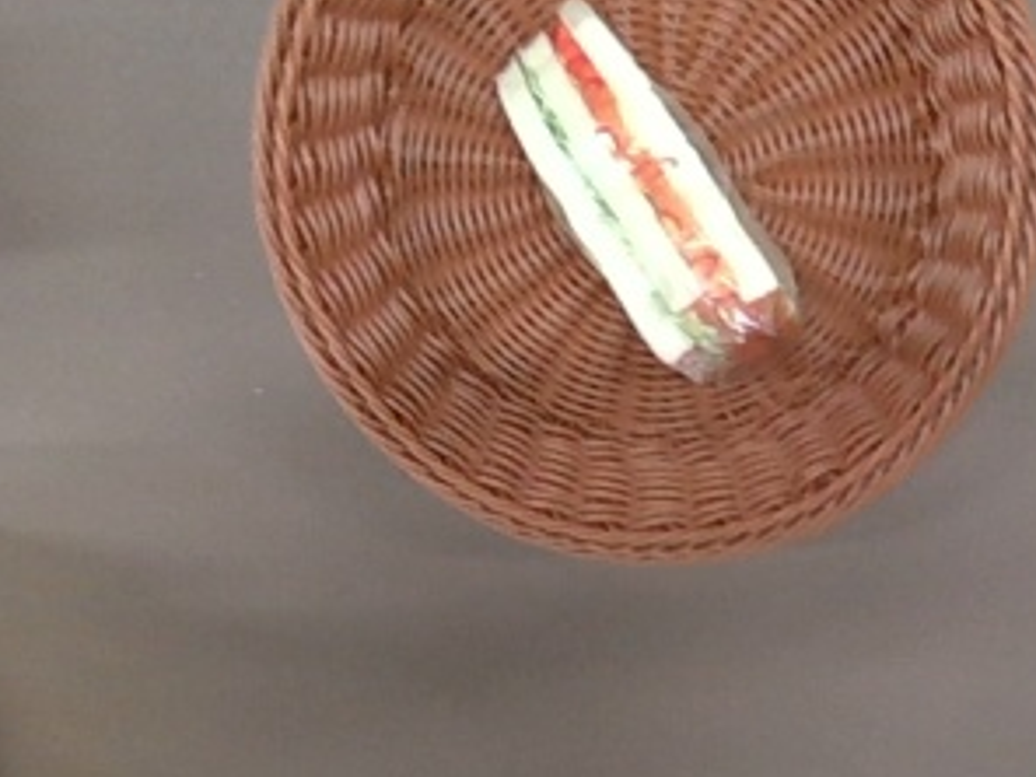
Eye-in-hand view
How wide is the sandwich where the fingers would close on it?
roughly 5.2 centimetres
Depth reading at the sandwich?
roughly 46.0 centimetres
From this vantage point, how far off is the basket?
roughly 54.2 centimetres
